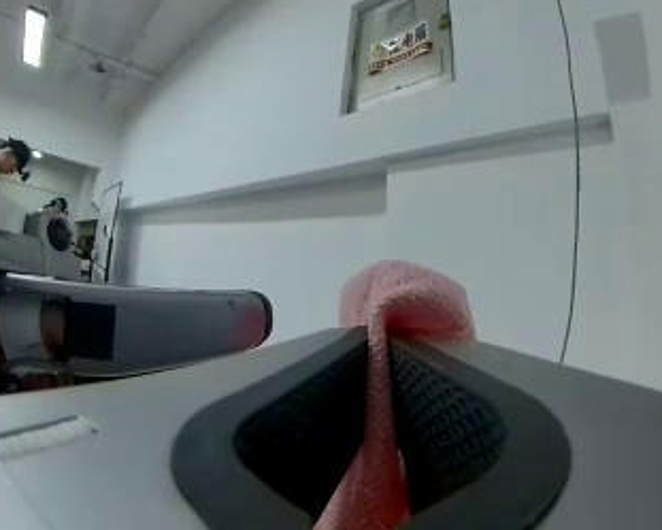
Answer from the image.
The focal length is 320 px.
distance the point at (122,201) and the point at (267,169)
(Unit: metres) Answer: 3.01 metres
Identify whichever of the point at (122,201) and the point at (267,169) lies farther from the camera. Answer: the point at (122,201)
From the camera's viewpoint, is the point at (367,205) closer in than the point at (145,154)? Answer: yes
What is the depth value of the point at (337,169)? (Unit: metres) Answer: 1.13 metres
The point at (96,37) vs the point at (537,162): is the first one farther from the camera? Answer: yes
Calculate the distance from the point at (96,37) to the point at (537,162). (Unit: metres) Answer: 4.36 metres
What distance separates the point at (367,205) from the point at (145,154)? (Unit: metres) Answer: 2.88 metres
